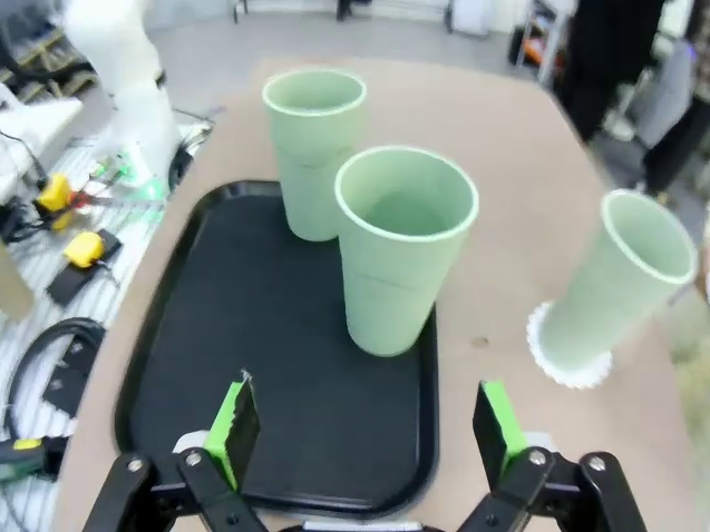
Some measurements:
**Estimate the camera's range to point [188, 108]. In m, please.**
Approximately 2.26 m

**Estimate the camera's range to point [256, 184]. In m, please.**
Approximately 0.46 m

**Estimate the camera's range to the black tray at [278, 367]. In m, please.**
Approximately 0.33 m

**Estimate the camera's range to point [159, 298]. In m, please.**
Approximately 0.36 m

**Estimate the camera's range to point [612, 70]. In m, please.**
Approximately 1.50 m

